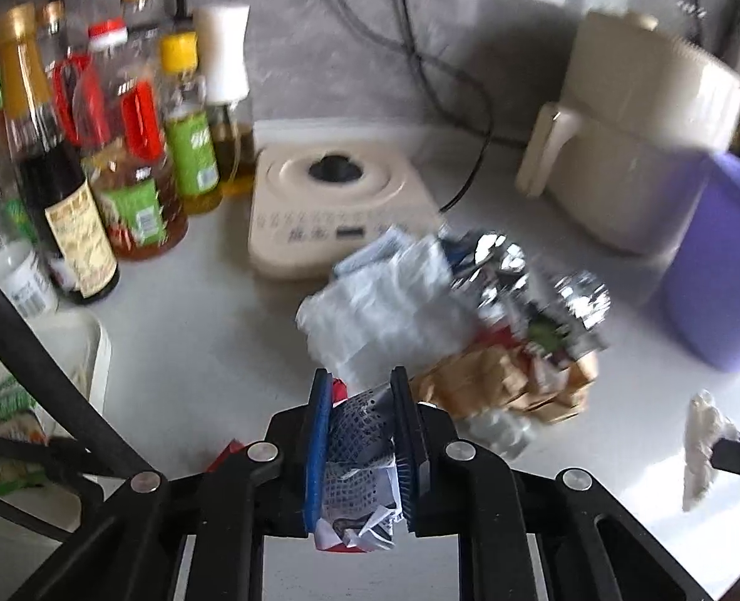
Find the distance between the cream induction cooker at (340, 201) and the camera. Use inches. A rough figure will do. 14 in
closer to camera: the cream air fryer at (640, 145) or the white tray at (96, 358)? the white tray
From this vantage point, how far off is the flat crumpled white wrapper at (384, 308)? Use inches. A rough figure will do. 9 in
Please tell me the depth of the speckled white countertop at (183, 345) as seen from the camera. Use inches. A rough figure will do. 10 in
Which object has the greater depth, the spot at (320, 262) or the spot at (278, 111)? the spot at (278, 111)
